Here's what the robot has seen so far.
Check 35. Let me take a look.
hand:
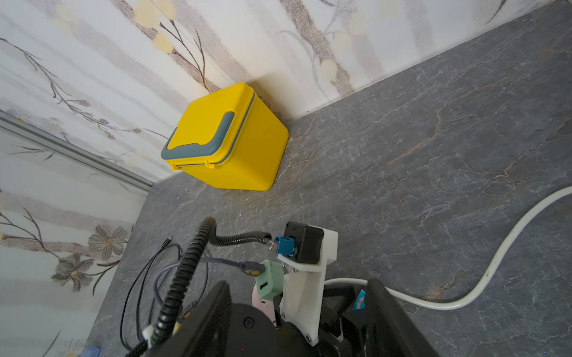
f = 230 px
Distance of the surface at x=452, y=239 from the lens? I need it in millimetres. About 265 mm
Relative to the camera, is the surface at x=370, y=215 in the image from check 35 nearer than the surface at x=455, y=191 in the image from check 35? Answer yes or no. No
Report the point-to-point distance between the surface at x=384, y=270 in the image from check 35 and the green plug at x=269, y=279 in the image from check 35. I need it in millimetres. About 145 mm
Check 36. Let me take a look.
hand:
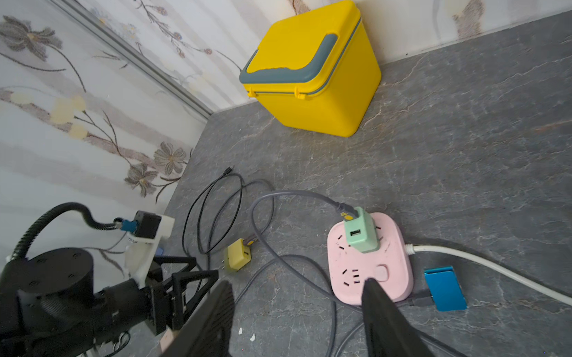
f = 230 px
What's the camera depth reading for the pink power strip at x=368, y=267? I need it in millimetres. About 288 mm
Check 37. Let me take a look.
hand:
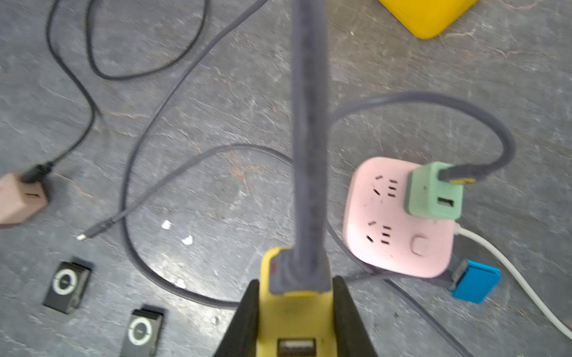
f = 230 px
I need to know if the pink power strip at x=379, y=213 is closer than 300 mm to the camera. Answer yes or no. Yes
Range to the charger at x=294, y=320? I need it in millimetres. About 79 mm
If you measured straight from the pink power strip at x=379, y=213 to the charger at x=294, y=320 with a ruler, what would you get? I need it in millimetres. About 165 mm
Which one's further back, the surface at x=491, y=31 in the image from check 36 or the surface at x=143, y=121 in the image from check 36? The surface at x=143, y=121 in the image from check 36
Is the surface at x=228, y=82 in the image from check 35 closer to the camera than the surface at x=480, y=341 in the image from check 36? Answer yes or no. No
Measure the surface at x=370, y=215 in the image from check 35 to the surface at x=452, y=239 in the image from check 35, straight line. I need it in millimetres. About 100 mm
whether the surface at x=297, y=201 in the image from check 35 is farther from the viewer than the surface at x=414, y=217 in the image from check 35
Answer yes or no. Yes
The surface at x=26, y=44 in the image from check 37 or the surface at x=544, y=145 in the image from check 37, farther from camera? The surface at x=26, y=44 in the image from check 37
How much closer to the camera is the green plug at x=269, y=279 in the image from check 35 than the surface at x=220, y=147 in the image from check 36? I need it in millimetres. 406 mm
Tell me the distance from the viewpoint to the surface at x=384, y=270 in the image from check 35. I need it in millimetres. About 296 mm
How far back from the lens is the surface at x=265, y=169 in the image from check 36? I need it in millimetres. About 539 mm
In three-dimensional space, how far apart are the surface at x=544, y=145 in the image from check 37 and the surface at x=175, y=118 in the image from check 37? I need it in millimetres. About 423 mm
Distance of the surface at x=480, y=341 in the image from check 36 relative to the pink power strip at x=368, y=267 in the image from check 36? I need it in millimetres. About 115 mm
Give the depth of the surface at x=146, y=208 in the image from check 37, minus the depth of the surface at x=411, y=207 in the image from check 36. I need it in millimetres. -45 mm
